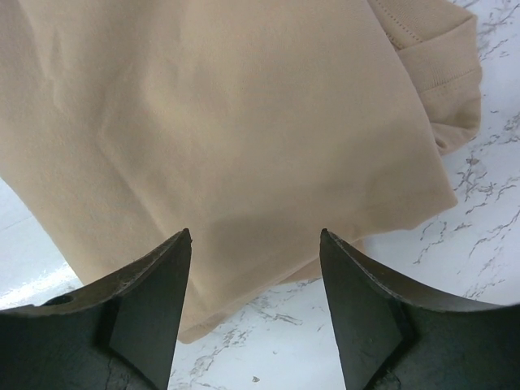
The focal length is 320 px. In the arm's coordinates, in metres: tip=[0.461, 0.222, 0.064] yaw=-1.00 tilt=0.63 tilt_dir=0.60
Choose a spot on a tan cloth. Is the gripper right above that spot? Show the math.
Tan cloth: at (255, 125)
Going straight down, the gripper lands at: (255, 224)
Offset right in the picture ~ 0.000 m
Offset up in the picture ~ 0.052 m
Picture right, in the arm's axes = (cos(yaw), sin(yaw)) = (cos(-1.00), sin(-1.00)) = (0.540, -0.841)
Picture up, in the arm's axes = (-sin(yaw), cos(yaw)) = (0.841, 0.540)
Move = offset right * picture right + offset up * picture up = 0.000 * (0.540, -0.841) + 0.052 * (0.841, 0.540) = (0.044, 0.028) m
Goal = tip + move = (0.461, 0.222) + (0.044, 0.028) = (0.505, 0.250) m
Distance to move = sqrt(0.044**2 + 0.028**2) = 0.052 m
Lined up (within 0.02 m)? 0.052 >= 0.02, so no
